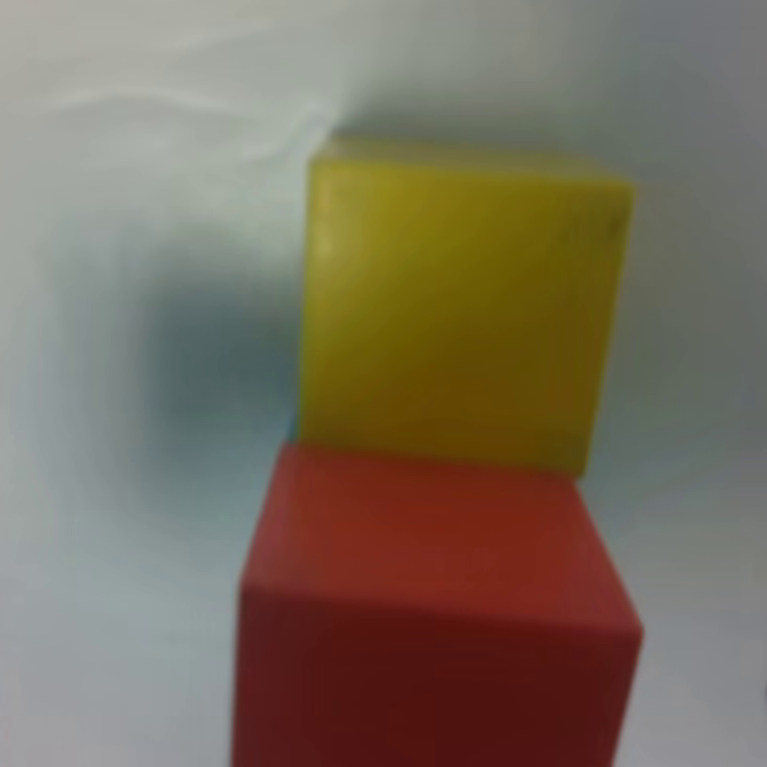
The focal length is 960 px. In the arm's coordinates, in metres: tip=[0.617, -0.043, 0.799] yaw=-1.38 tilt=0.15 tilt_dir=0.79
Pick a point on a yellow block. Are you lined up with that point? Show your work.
Yellow block: at (462, 275)
Going straight down, the gripper lands at: (366, 636)
Gap right in the picture ≈ 0.011 m
Gap up in the picture ≈ 0.043 m
Picture right, in the arm's axes = (cos(yaw), sin(yaw)) = (cos(-1.38), sin(-1.38)) = (0.190, -0.982)
Picture up, in the arm's axes = (-sin(yaw), cos(yaw)) = (0.982, 0.190)
Move = gap right * picture right + gap up * picture up = 0.011 * (0.190, -0.982) + 0.043 * (0.982, 0.190) = (0.044, -0.003) m
Target = tip + move = (0.617, -0.043) + (0.044, -0.003) = (0.661, -0.046) m
Distance to move = sqrt(0.044^2 + (-0.003)^2) = 0.044 m
Lined up (within 0.02 m)? 0.044 >= 0.02, so no
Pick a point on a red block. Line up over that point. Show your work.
Red block: at (437, 614)
Going straight down, the gripper lands at: (366, 636)
Gap right in the picture ≈ 0.008 m
Gap up in the picture ≈ 0.013 m
Picture right, in the arm's axes = (cos(yaw), sin(yaw)) = (cos(-1.38), sin(-1.38)) = (0.190, -0.982)
Picture up, in the arm's axes = (-sin(yaw), cos(yaw)) = (0.982, 0.190)
Move = gap right * picture right + gap up * picture up = 0.008 * (0.190, -0.982) + 0.013 * (0.982, 0.190) = (0.014, -0.005) m
Target = tip + move = (0.617, -0.043) + (0.014, -0.005) = (0.631, -0.048) m
Distance to move = sqrt(0.014^2 + (-0.005)^2) = 0.015 m
Lined up to begin with (within 0.02 m)? 0.015 < 0.02, so yes
